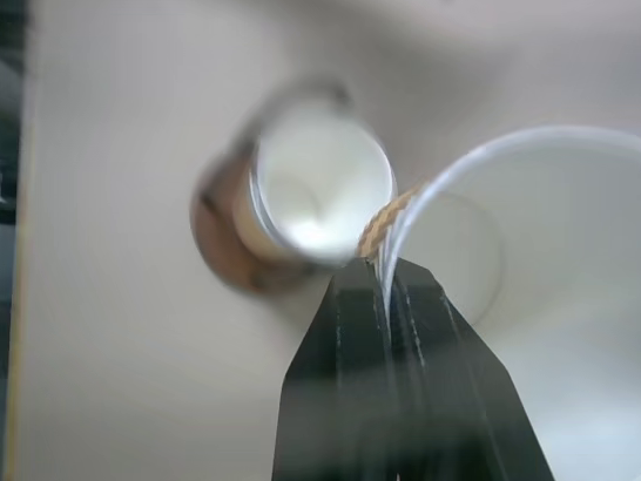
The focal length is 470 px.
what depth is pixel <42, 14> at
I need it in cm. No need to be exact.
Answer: 29
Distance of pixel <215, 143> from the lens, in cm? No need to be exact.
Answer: 32
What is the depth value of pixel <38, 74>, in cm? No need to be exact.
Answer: 29
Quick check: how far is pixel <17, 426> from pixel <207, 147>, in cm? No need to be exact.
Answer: 20
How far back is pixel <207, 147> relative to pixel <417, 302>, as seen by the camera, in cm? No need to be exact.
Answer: 24
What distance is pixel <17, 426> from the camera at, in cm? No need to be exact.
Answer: 27
